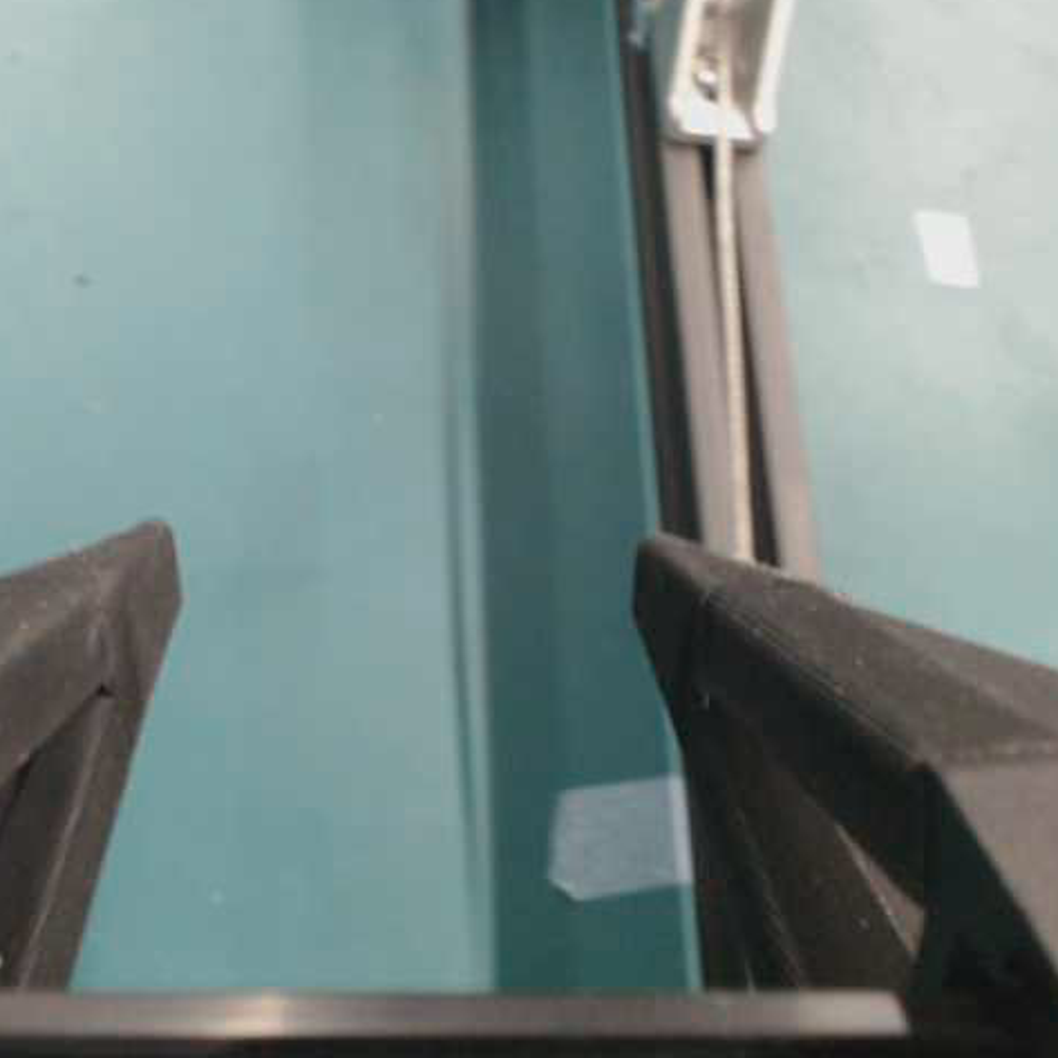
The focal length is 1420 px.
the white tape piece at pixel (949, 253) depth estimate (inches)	12.1
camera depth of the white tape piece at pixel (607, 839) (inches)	9.3
